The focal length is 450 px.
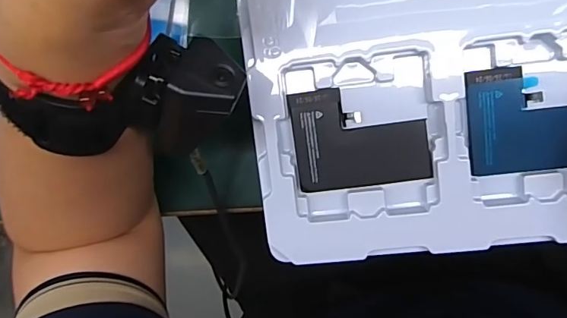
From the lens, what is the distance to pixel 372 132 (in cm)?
26.1

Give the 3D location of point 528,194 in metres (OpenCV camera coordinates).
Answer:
(0.138, 0.020, 0.251)

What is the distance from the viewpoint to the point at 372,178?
26.5 cm

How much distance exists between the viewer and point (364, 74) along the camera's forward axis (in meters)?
0.260

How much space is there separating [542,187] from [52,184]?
26.1 centimetres

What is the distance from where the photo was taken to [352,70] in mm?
260

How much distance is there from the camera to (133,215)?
0.963 feet

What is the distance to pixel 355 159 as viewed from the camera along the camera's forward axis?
10.38 inches

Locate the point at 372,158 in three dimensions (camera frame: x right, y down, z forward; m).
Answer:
(0.053, 0.000, 0.263)

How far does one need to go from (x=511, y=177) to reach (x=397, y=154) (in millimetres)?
67

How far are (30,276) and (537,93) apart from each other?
317 mm

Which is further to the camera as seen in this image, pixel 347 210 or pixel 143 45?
pixel 347 210

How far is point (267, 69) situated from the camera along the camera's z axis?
0.829 ft

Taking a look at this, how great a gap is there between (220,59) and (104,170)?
8.8 centimetres

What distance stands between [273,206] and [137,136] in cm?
8.5

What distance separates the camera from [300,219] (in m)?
0.262

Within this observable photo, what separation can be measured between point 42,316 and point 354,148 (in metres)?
0.196

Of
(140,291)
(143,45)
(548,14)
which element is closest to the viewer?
(143,45)

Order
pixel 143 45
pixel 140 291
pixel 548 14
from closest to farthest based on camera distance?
pixel 143 45
pixel 548 14
pixel 140 291

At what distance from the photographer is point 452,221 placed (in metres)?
0.254

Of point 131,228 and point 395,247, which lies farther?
point 131,228

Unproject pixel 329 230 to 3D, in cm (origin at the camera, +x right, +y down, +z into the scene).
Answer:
(2.7, 4.2, 26.1)

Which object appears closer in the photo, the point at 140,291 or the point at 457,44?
the point at 457,44
